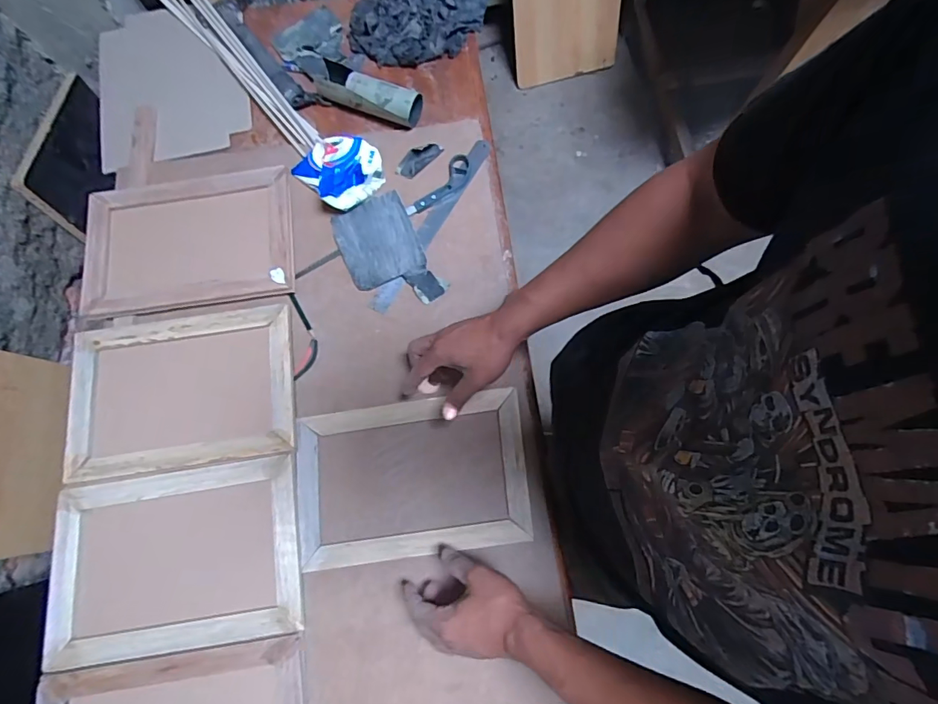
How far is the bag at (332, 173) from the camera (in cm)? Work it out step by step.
Endpoints: (314, 144), (373, 194)
Actual size ~ 11.8 cm
Apparent size = sqrt((373 - 314)**2 + (194 - 144)**2) = 77 px
Focal length ~ 470 px
Distance from the camera = focal length * actual size / apparent size = 470 * 11.8 / 77 = 72.0 cm
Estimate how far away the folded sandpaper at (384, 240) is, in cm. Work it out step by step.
Endpoints: (369, 197), (404, 277)
Actual size ~ 13.0 cm
Apparent size = sqrt((404 - 369)**2 + (277 - 197)**2) = 87 px
Distance from the camera = focal length * actual size / apparent size = 470 * 13.0 / 87 = 70.2 cm
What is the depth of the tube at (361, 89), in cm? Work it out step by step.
Endpoints: (313, 78), (420, 117)
Actual size ~ 18.3 cm
Apparent size = sqrt((420 - 313)**2 + (117 - 78)**2) = 114 px
Distance from the camera = focal length * actual size / apparent size = 470 * 18.3 / 114 = 75.4 cm
